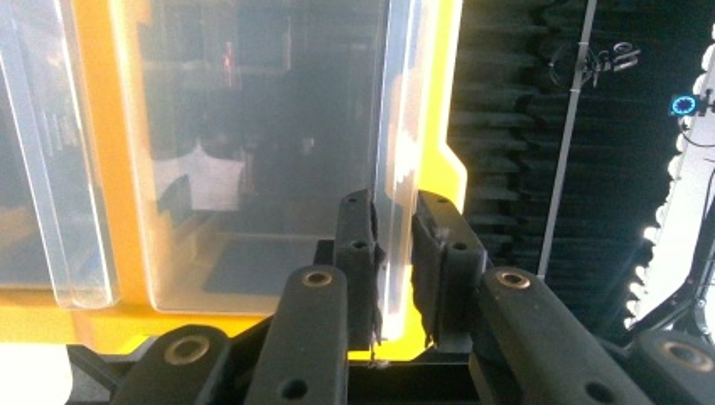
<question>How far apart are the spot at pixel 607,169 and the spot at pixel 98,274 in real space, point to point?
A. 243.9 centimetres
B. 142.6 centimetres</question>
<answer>A</answer>
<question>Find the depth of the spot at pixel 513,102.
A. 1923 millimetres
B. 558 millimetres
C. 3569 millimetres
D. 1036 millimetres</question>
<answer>A</answer>
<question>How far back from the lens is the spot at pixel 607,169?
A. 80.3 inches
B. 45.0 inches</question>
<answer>A</answer>
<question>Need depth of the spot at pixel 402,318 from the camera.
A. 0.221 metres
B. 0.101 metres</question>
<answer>B</answer>
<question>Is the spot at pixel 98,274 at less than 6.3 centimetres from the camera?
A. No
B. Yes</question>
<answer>A</answer>
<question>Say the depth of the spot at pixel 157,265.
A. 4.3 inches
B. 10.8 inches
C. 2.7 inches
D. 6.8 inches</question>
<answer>A</answer>
